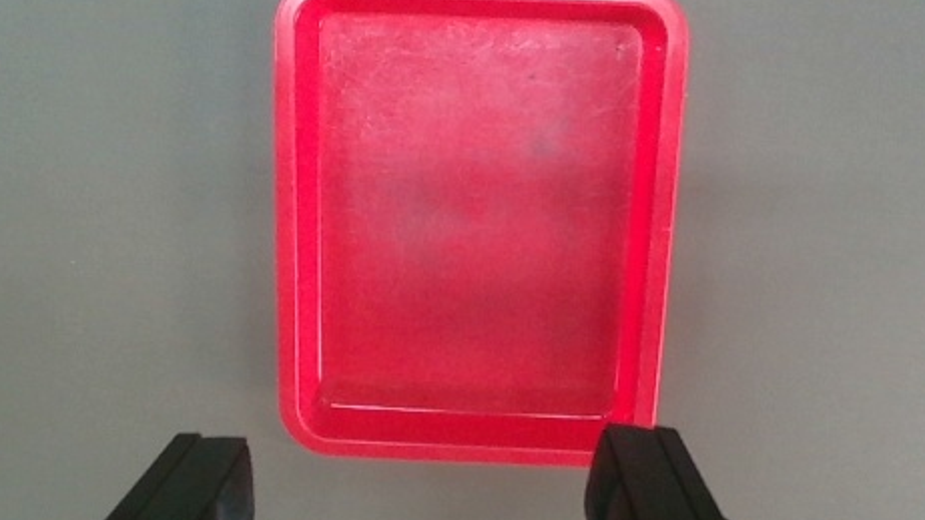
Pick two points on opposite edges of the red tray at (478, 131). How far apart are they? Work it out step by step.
Physical size ≈ 26.3 cm
Opposite edges: (277, 213), (670, 226)
Size in pixels = sqrt((670 - 277)^2 + (226 - 213)^2) = 393 px
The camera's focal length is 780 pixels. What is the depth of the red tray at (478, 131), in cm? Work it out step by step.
Depth = focal length * physical size / size in pixels = 780 * 26.3 / 393 = 52.2 cm
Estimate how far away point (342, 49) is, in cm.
52.7
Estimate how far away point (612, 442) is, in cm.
17.4
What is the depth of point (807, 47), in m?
0.520
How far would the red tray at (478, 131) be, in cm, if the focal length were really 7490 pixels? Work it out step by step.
Depth = focal length * physical size / size in pixels = 7490 * 26.3 / 393 = 501.2 cm
